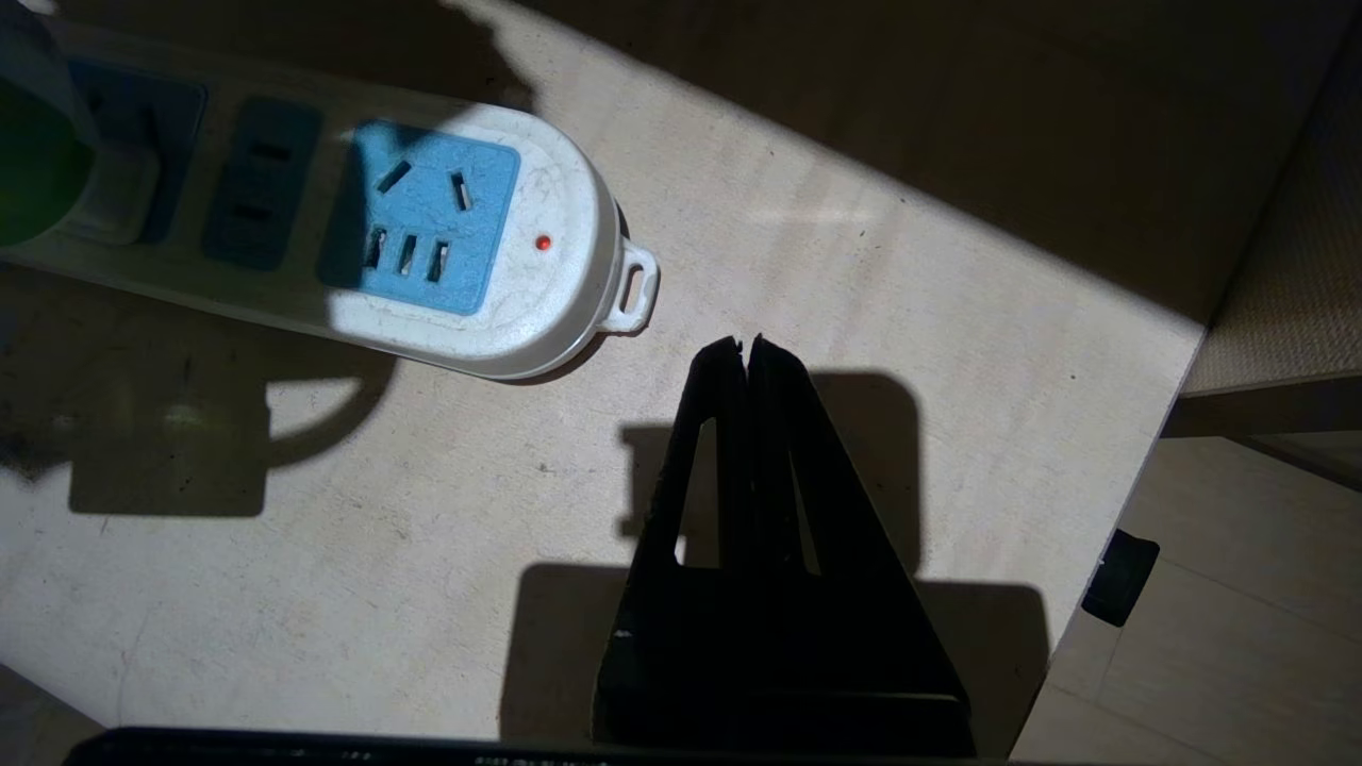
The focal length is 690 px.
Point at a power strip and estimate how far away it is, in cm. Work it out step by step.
Location: (385, 219)
Endpoints: (314, 334), (369, 85)
Size in the image = √((369 - 314)² + (334 - 85)²) = 255 px
True size ≈ 5.1 cm
Distance from the camera = focal length · true size / size in the image = 690 · 5.1 / 255 = 13.8 cm
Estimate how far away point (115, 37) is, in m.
0.138
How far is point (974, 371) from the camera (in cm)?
15.4
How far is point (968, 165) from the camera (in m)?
0.159
